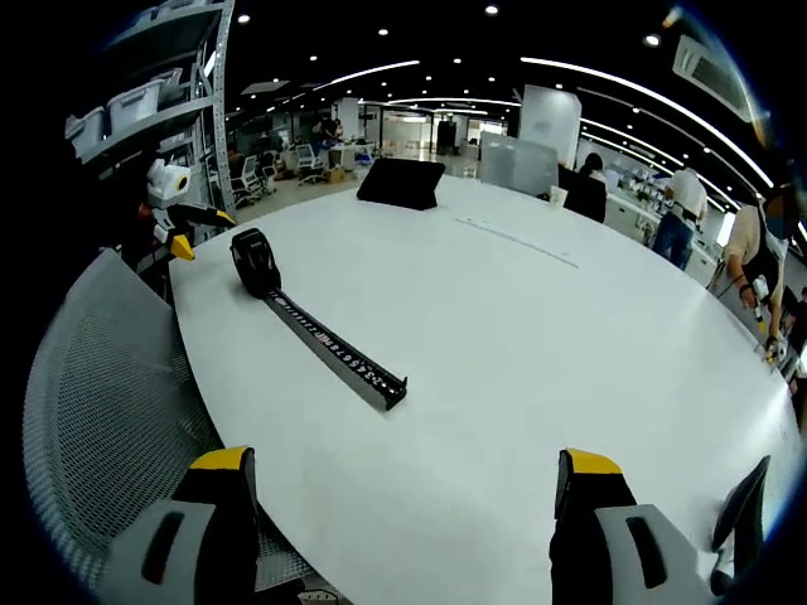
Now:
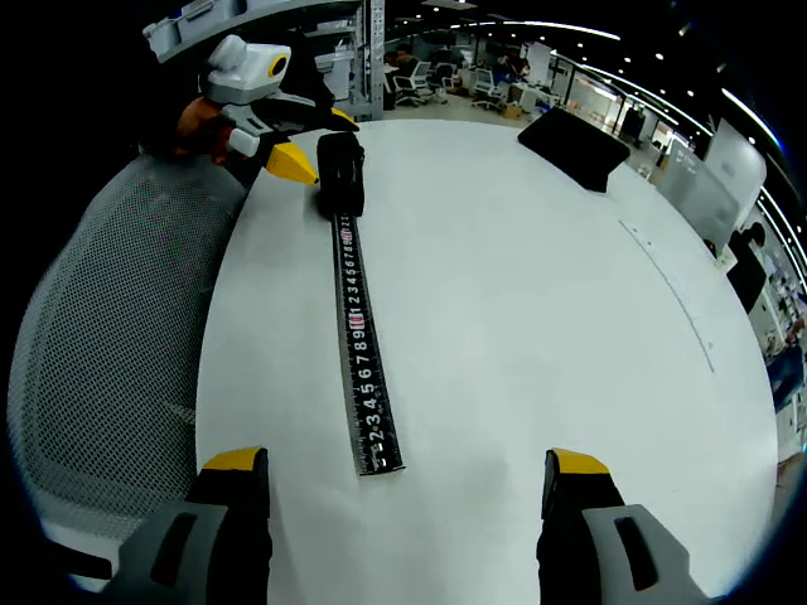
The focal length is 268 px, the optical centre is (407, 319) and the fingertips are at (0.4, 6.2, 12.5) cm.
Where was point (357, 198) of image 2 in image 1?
[275, 279]
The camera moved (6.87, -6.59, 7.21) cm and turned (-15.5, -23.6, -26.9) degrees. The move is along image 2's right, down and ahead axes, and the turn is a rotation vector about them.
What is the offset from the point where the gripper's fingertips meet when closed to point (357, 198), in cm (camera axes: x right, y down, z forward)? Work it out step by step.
Match in image 1: (275, 279)
Lens distortion: too large to triangulate
Estimated depth ≈ 25.0 cm
Right of the camera ≈ -5.2 cm
Down from the camera ≈ -12.4 cm
From the fingertips = (right, down, depth) - fingertips = (-5.2, -12.4, 25.0) - (0.4, 6.2, 12.5) = (-5.6, -18.6, 12.5) cm
Would closing now pinch that exact spot? no
